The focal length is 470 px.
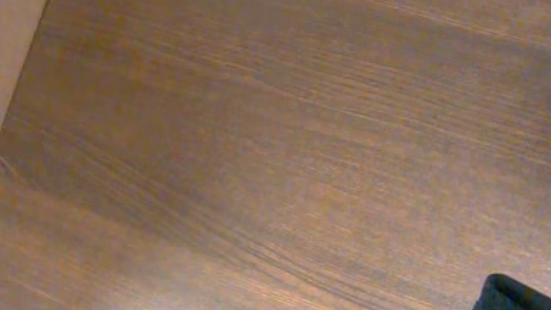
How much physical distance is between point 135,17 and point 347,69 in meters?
0.232

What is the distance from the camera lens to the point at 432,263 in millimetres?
416

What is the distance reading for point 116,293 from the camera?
459 millimetres

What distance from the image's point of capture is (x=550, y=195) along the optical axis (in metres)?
0.407

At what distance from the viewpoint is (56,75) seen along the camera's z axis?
494mm

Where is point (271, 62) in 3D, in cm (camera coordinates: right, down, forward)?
(-0.4, -9.2, 45.9)

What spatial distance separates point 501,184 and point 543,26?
0.482 feet

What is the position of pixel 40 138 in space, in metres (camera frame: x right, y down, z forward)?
(-0.254, -0.018, 0.490)

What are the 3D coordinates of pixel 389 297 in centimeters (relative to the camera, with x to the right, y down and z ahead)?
(10.0, 12.5, 41.9)

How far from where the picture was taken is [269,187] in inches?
17.55

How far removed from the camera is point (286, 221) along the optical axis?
17.32 inches

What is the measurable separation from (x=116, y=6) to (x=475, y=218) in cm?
41.5

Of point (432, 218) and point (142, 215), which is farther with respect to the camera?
point (142, 215)

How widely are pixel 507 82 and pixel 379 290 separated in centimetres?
21.7

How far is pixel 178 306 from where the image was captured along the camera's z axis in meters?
0.448

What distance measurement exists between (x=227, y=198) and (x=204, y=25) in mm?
180

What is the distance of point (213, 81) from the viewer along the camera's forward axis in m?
0.466

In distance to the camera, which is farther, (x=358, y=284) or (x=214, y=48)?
(x=214, y=48)

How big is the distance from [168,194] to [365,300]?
8.26 inches

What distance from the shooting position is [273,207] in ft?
1.454

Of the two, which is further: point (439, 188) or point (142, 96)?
point (142, 96)
